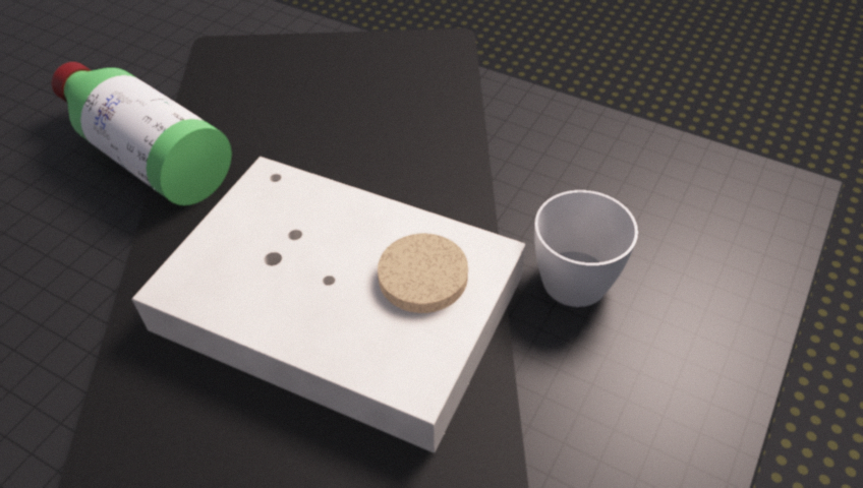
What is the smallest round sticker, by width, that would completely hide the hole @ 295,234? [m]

0.009

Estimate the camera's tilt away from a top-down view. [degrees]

41

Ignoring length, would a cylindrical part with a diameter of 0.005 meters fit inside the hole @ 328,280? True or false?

true

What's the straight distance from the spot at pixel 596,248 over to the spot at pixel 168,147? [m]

0.278

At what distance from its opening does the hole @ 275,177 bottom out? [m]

0.006

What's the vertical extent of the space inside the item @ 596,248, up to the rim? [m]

0.046

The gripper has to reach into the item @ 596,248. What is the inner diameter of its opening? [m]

0.056

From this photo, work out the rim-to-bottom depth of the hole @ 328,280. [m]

0.008

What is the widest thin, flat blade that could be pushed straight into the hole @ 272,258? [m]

0.011

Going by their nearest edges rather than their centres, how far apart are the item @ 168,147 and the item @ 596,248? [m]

0.218

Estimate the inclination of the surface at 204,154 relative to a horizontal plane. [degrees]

90

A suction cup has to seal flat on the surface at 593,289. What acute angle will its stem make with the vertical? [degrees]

79

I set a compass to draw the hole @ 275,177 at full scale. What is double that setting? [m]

0.008

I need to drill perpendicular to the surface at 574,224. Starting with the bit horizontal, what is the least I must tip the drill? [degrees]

10

